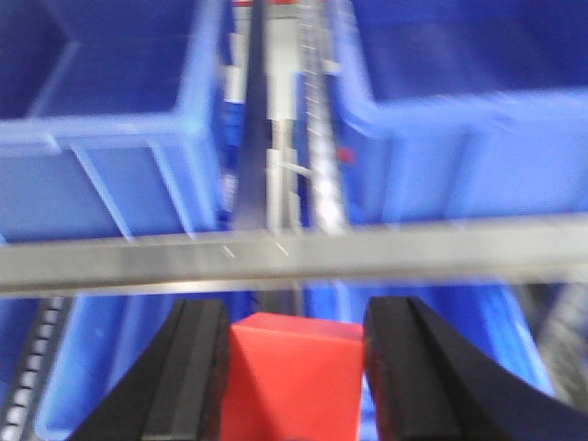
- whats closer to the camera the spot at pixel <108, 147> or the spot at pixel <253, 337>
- The spot at pixel <253, 337>
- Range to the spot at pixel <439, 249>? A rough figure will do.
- 49 cm
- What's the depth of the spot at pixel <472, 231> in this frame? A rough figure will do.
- 48 cm
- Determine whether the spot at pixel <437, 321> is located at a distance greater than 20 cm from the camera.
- No
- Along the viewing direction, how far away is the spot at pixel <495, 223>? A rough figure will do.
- 48 cm
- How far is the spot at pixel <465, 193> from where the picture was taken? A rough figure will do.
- 45 cm
